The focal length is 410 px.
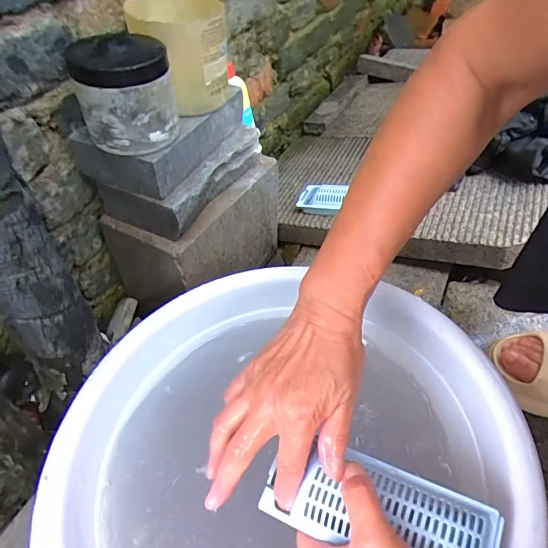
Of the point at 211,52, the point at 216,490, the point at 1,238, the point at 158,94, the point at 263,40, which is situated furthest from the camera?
the point at 263,40

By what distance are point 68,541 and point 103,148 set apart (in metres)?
0.347

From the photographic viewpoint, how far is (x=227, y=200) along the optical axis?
52.9cm

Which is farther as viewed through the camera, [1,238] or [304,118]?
[304,118]

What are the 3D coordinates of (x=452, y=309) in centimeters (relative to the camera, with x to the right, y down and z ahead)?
(26.0, 5.2, 58.2)

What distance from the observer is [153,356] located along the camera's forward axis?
0.431 m

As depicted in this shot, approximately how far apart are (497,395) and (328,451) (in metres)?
0.153

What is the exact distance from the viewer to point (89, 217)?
511mm

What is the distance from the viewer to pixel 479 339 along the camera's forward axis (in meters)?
0.544

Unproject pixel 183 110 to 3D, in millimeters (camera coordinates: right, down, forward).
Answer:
(-99, -180, 458)

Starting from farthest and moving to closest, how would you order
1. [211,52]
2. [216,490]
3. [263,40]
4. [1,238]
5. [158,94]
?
[263,40]
[211,52]
[158,94]
[1,238]
[216,490]

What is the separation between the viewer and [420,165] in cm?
28.6

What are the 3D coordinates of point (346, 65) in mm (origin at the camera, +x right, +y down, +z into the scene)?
(191, -550, 1087)

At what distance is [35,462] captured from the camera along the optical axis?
0.384m

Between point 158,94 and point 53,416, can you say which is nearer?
point 158,94

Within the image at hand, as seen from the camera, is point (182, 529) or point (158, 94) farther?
point (158, 94)

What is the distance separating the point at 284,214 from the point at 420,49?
717mm

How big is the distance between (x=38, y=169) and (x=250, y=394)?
0.332m

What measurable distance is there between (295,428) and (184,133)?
1.091ft

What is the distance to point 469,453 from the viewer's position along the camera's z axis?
0.337m

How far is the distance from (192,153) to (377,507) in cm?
40.2

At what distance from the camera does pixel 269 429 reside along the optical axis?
0.282m

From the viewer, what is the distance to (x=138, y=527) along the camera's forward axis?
13.47 inches
